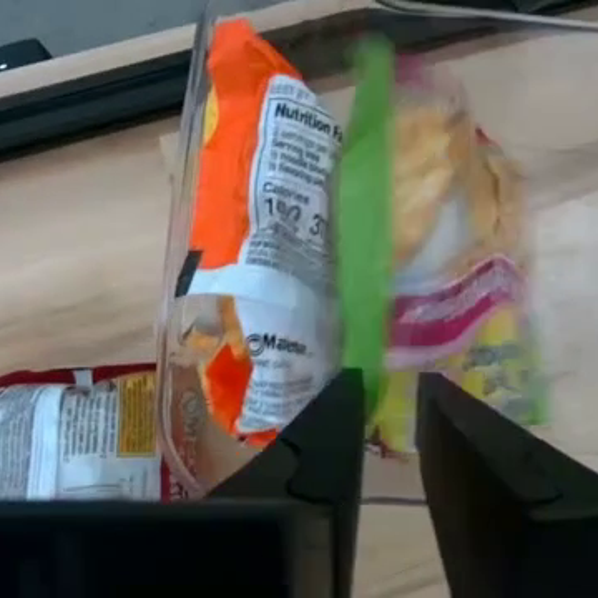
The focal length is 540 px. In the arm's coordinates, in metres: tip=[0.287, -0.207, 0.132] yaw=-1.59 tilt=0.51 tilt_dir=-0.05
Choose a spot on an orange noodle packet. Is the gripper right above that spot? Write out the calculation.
Orange noodle packet: pixel (259, 249)
Spot straight below the gripper: (361, 387)
Offset right in the image ≈ -0.031 m
Offset up in the image ≈ 0.035 m
Image right, in the arm's axes = (cos(yaw), sin(yaw)) = (cos(-1.59), sin(-1.59)) = (-0.019, -1.000)
Image up, in the arm's axes = (-sin(yaw), cos(yaw)) = (1.000, -0.019)
Move = offset right · image right + offset up · image up = -0.031 · (-0.019, -1.000) + 0.035 · (1.000, -0.019) = (0.036, 0.030) m
New position = tip + move = (0.287, -0.207) + (0.036, 0.030) = (0.323, -0.177) m
Length of the move = √(0.036² + 0.030²) = 0.047 m
Lined up (within 0.02 m)? 0.047 ≥ 0.02, so no
